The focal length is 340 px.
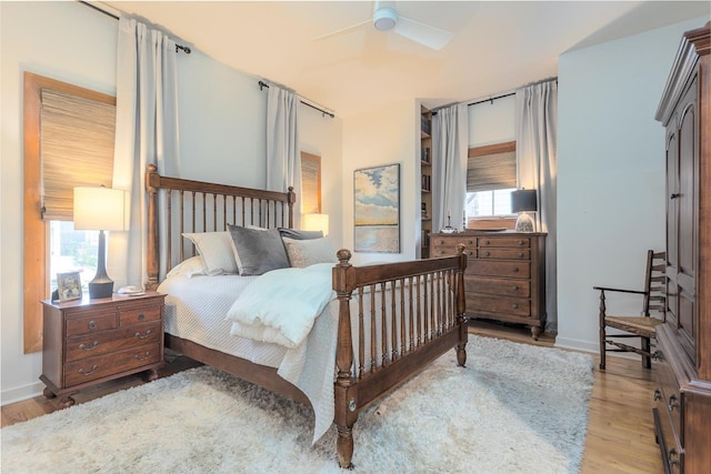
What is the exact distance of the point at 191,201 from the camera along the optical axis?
126 inches

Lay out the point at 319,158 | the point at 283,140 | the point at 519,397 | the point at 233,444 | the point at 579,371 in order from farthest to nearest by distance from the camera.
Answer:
the point at 319,158 → the point at 283,140 → the point at 579,371 → the point at 519,397 → the point at 233,444

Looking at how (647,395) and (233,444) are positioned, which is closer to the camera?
(233,444)

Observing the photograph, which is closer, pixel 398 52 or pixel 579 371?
pixel 579 371

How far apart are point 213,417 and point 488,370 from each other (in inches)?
76.5

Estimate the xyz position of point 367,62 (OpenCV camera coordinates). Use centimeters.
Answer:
(12, -176, 342)

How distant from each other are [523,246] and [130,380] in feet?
12.0

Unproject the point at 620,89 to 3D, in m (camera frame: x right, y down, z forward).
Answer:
(2.33, -1.30, 2.98)

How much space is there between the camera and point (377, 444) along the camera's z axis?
1.67 meters

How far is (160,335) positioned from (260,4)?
255cm

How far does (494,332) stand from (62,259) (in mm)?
3961

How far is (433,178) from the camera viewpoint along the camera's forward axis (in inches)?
187

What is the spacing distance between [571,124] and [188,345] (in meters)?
3.78

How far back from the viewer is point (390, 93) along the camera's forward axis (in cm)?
422

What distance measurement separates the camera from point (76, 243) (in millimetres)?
2529

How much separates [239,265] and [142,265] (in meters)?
0.81

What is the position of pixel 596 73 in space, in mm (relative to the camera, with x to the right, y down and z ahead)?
(2187, -1485, 3084)

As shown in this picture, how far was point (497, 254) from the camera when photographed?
3.64 meters

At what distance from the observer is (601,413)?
2.00 metres

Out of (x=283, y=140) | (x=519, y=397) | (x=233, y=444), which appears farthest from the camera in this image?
(x=283, y=140)

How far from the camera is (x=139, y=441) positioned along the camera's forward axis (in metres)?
1.69

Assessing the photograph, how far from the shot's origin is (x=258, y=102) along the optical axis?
3.82 meters
